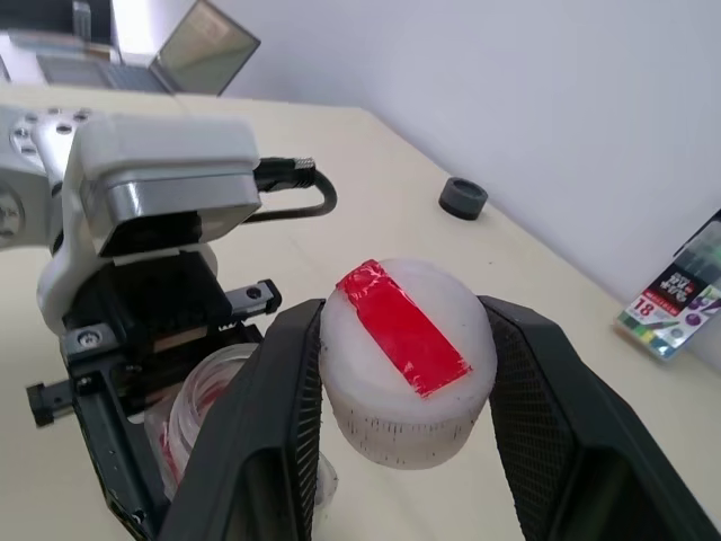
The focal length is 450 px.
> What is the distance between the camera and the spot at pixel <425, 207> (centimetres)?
Relative to the camera, the spot at pixel <425, 207> sits at a depth of 62.4cm.
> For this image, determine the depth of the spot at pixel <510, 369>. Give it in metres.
The distance between the lens and the spot at pixel <510, 369> is 0.078m.
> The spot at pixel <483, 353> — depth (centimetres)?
The camera is separated from the spot at pixel <483, 353> by 8.2cm.
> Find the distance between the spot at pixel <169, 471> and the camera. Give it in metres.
Relative to the camera, the spot at pixel <169, 471> sits at a depth of 0.129m.
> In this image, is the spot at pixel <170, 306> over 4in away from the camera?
Yes
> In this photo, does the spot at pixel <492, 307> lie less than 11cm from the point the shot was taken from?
Yes
